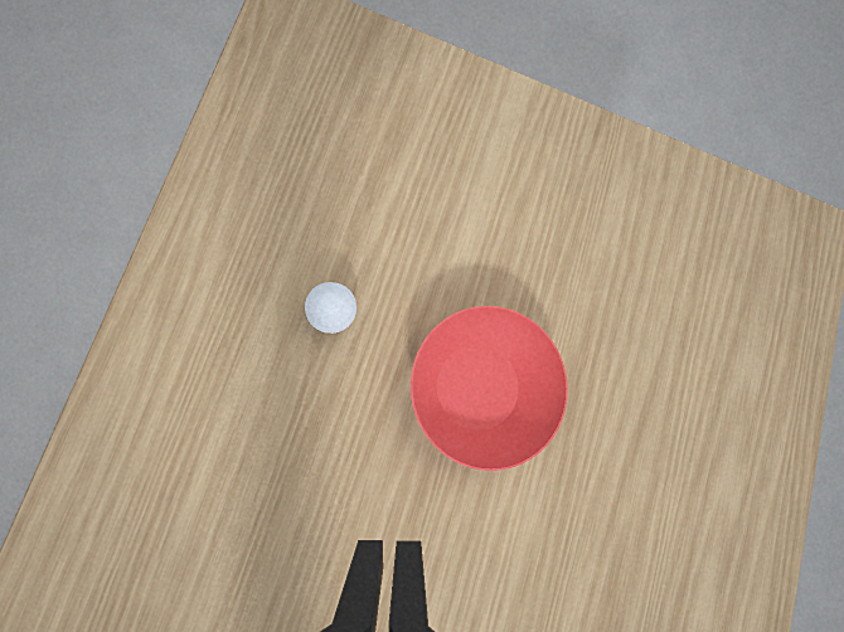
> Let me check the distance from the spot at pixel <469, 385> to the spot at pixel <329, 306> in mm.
133
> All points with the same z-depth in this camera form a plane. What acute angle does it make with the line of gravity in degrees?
76
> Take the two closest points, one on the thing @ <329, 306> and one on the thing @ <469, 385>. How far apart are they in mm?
57
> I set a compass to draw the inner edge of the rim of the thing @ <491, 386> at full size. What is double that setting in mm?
122
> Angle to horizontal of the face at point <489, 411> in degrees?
0
